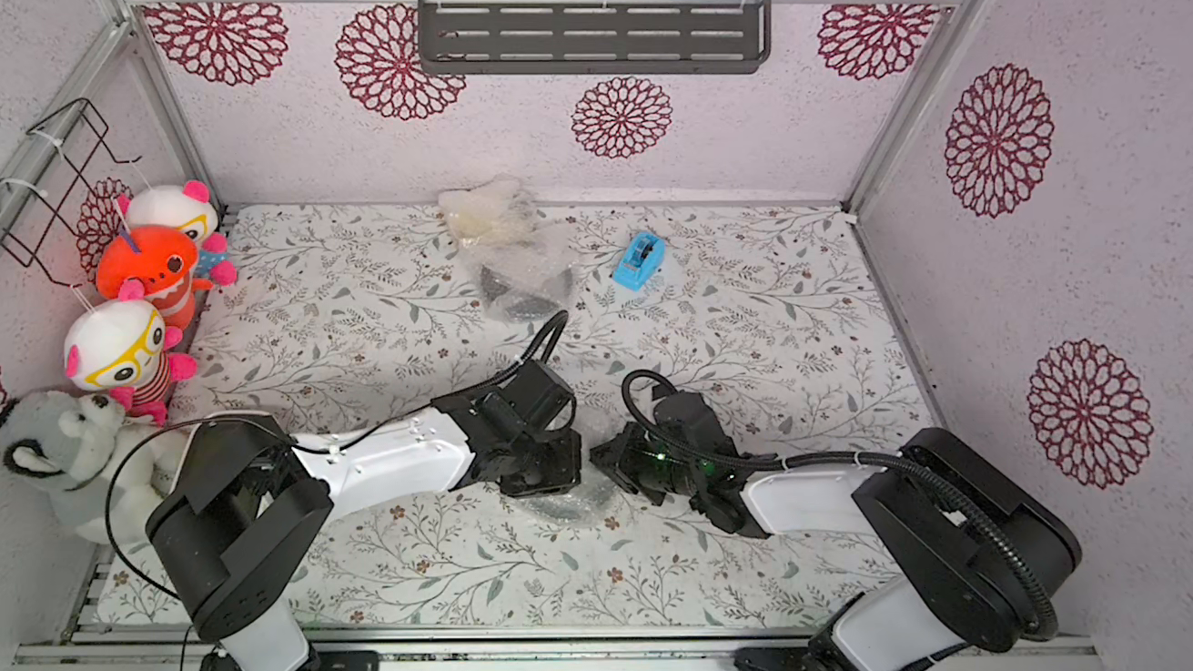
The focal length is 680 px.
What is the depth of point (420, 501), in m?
0.896
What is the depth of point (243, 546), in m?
0.451
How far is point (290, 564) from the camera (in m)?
0.476
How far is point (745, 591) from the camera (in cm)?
82.5
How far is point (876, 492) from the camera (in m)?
0.496
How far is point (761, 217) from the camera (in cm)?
123.5
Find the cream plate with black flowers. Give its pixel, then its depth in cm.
(501, 206), 118.1 cm
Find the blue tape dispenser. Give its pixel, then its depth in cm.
(640, 261), 112.2 cm
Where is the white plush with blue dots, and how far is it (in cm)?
(214, 262), 106.8 cm
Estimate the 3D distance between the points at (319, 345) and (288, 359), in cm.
5.1
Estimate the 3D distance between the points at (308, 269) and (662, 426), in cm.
67.2
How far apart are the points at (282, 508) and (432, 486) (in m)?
0.190
